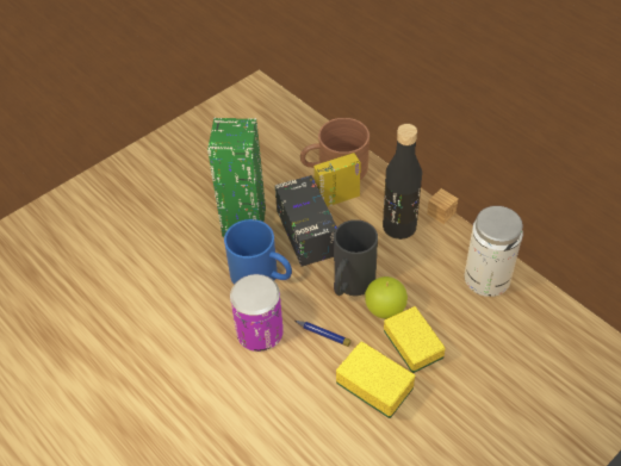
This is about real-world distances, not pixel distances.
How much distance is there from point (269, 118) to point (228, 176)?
0.345 metres

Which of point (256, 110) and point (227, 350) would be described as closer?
point (227, 350)

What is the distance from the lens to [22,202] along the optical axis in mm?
2499

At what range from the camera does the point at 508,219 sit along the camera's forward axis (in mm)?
1301

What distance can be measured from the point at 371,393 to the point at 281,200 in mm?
377

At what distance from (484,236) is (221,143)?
0.430m

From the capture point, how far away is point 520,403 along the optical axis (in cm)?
126.6

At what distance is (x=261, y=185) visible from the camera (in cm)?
145.1

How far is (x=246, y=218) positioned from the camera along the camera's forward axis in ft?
4.724

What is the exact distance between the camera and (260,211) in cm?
144.7

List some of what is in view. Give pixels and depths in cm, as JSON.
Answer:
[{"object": "sponge", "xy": [414, 340], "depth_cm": 130.6}, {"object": "box", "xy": [305, 219], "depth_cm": 141.4}, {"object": "block", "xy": [442, 206], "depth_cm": 146.8}]

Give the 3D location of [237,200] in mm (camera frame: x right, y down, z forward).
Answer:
(-119, -53, 1406)

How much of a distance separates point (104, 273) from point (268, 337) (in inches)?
12.81

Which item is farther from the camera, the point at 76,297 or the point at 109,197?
the point at 109,197

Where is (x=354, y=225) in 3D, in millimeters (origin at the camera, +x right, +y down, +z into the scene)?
(71, -12, 1364)

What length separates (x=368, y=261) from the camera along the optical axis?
4.389 ft

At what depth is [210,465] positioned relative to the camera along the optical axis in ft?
4.006
